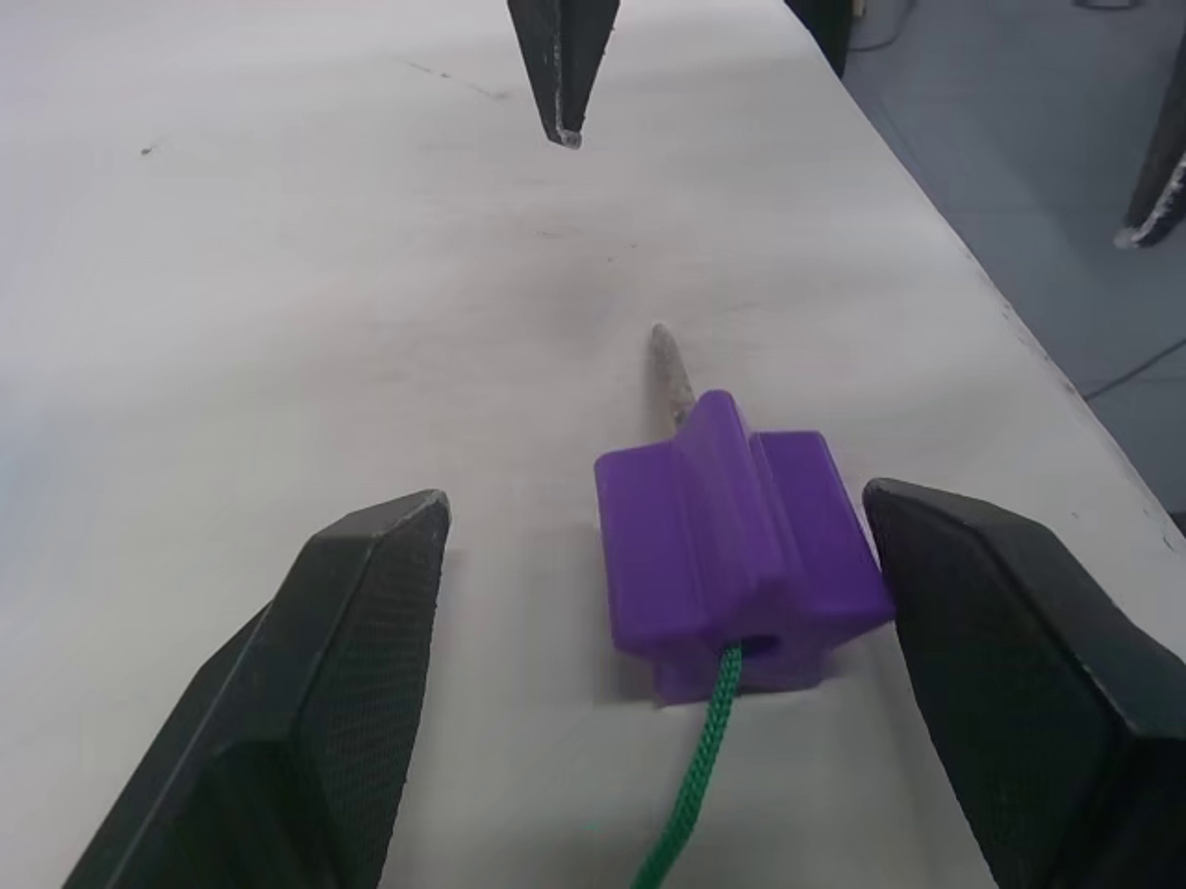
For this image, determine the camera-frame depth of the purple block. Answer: The camera is 8.0 centimetres from the purple block.
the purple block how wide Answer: Probably around 3.3 centimetres.
